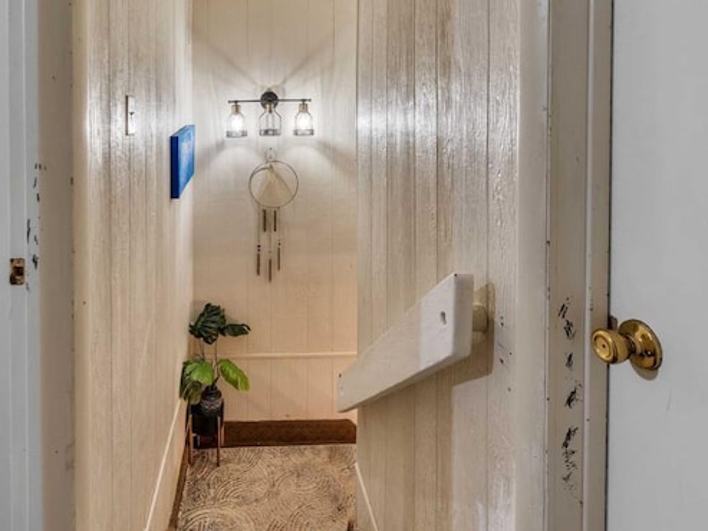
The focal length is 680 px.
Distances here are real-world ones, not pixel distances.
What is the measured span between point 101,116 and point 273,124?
2.86 m

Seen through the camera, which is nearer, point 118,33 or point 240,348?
point 118,33

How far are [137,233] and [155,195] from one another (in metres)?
0.52

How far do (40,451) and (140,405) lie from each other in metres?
1.02

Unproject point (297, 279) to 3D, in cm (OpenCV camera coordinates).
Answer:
(-36, 9, 437)

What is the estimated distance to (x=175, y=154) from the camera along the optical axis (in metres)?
2.95

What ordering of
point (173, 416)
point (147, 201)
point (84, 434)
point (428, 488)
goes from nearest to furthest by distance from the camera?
point (84, 434) → point (428, 488) → point (147, 201) → point (173, 416)

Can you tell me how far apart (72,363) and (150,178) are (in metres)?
1.26

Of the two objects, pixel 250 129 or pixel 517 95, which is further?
pixel 250 129

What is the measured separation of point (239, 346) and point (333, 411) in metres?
0.74

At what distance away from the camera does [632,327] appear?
740 mm

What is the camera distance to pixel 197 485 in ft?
11.6

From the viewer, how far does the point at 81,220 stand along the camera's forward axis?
1.20m

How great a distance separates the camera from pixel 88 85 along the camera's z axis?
1.25 m

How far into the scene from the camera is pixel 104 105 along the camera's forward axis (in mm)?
1462

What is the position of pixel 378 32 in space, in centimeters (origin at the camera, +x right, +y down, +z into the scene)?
(7, -71, 207)

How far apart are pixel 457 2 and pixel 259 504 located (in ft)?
8.97

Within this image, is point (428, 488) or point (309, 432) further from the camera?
point (309, 432)

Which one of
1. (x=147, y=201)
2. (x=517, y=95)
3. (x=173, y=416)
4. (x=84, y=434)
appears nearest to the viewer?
(x=517, y=95)

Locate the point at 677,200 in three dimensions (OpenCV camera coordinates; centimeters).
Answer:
(32, -7, 68)

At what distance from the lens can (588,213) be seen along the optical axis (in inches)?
31.5

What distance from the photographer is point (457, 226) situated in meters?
1.31

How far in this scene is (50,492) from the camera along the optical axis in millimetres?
1132
